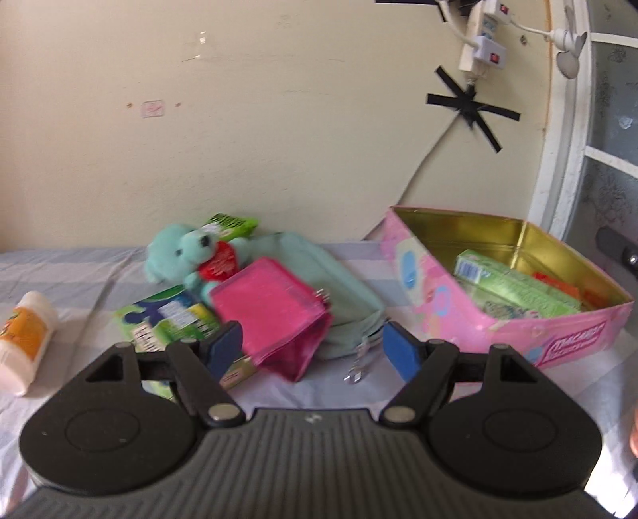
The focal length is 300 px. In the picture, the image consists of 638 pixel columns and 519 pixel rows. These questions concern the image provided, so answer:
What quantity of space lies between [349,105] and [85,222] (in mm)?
476

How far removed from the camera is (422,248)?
1.014 feet

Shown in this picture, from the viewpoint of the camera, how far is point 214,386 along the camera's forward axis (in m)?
0.071

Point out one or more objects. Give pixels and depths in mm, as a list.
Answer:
- teal teddy bear [188,255]: 282 mm
- pink zip pouch [275,315]: 223 mm
- striped cloth [100,275]: 343 mm
- cream wall [259,119]: 391 mm

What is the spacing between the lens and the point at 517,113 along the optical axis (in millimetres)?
445

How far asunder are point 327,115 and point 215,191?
0.202 m

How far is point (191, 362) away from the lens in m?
0.083

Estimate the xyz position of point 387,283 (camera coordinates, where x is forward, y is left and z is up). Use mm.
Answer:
(381, -100, -34)

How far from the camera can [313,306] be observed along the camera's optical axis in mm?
221

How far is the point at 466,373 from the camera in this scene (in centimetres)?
8.8

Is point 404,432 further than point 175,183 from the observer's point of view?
No

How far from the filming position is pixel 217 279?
0.973 feet

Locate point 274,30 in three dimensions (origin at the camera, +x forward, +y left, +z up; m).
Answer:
(0.329, 0.052, 0.320)

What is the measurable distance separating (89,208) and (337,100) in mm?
436

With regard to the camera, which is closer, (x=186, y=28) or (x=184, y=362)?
(x=184, y=362)

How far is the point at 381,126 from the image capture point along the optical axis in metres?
0.425

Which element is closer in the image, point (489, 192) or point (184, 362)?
point (184, 362)

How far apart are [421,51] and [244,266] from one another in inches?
16.78
